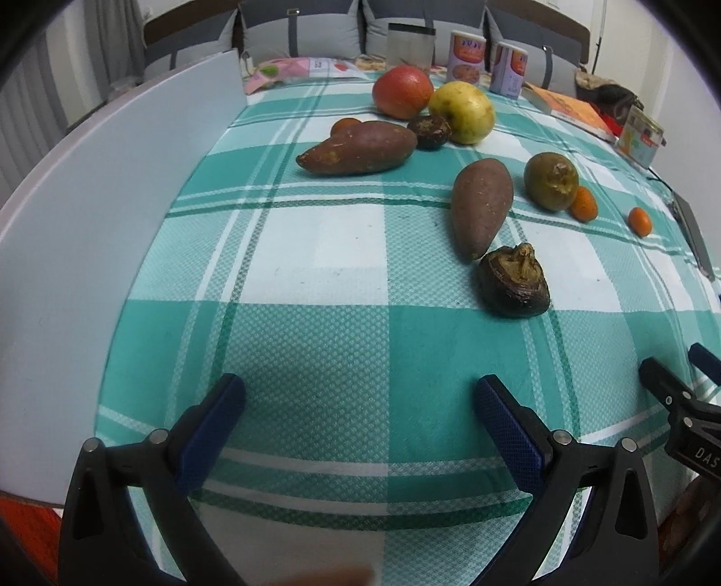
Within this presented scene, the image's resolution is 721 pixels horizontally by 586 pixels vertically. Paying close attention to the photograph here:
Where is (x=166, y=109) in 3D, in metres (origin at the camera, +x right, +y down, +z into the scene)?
(-0.156, -0.154, 0.147)

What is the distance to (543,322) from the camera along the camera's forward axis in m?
0.126

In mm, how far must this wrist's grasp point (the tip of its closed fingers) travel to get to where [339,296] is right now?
37

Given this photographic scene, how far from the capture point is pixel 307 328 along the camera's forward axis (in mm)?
127

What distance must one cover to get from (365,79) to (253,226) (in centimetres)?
40.4

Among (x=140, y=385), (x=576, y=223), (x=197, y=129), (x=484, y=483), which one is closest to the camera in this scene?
(x=484, y=483)

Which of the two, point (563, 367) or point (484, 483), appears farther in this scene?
point (563, 367)

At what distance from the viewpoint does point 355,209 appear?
0.564 feet

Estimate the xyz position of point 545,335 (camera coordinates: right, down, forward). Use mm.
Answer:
(99, 19, 121)

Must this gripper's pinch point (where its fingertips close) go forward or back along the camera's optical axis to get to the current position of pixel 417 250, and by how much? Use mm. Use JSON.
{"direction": "forward", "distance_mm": 21}

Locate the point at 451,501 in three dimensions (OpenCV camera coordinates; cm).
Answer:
(3.7, 7.9, 8.3)

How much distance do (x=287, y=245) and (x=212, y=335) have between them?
6.6 centimetres

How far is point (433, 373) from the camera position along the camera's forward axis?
0.114 m

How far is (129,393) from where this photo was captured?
10.6 cm

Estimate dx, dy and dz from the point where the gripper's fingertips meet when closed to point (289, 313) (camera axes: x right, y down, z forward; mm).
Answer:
(-32, -28, 2)

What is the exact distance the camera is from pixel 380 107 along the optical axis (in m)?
0.253

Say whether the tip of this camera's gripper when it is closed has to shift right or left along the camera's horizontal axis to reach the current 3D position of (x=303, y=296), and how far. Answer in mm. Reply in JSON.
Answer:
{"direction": "left", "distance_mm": 27}

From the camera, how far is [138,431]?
0.095m

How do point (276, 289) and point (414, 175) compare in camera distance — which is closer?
point (276, 289)

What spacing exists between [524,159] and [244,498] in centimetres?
34.4

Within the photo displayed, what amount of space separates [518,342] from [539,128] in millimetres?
380

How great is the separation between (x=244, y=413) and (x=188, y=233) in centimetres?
13.4

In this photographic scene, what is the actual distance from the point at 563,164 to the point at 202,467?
0.269 metres

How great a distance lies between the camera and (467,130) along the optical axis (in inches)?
8.19

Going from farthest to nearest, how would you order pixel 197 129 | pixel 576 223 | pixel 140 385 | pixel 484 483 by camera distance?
pixel 197 129, pixel 576 223, pixel 140 385, pixel 484 483

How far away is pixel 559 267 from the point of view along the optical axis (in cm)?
14.7

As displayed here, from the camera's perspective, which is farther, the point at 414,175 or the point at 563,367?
the point at 414,175
